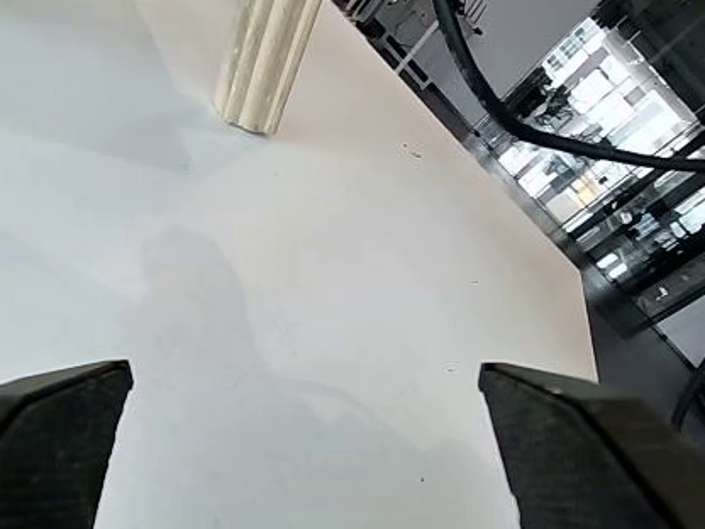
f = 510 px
1. Work out which of the point at 246,295 and the stool leg at 280,0 is closer to the camera.
The point at 246,295.
2. What's the distance from my viewpoint to the point at 199,195? In centimeters, please.
Approximately 22.6 centimeters.
3. Find which of the point at 346,448 and the point at 322,311 lies farther from the camera.
The point at 322,311.
4. Say the depth of the point at 258,224. In centimeters, please.
Approximately 24.4 centimeters.
5. Which of the point at 265,167 and the point at 60,497 is at the front, depth-wise?
The point at 60,497.
6. What is the distance between the point at 246,295 and the stool leg at 280,0, measured point to point? In centimeters, please.
Approximately 15.1 centimeters.
